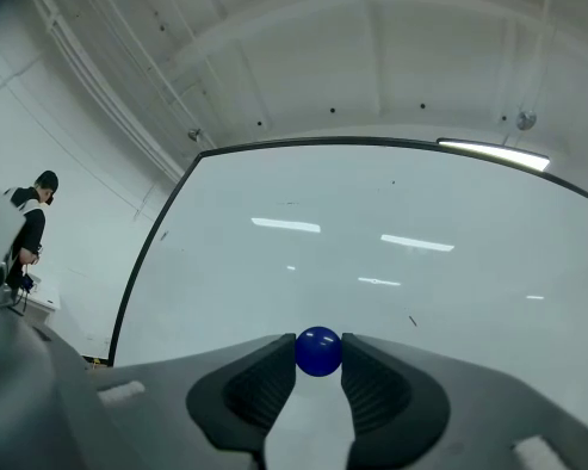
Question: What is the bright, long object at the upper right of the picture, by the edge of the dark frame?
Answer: It is a long, glowing white light fixture.

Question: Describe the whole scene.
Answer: A gripper with dark, ridged fingers is in front of a large white board with a dark frame, with a shiny blue item between its fingertips. Lights are reflected in the board's glossy surface, and there is a pale ceiling above. At the left, someone in dark clothing and a dark cap stands looking down.

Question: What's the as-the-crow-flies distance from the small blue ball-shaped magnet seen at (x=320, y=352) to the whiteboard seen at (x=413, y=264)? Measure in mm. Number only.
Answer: 124

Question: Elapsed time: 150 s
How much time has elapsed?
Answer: The elapsed time is 150 s.

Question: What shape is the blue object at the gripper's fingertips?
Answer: Round, like a ball

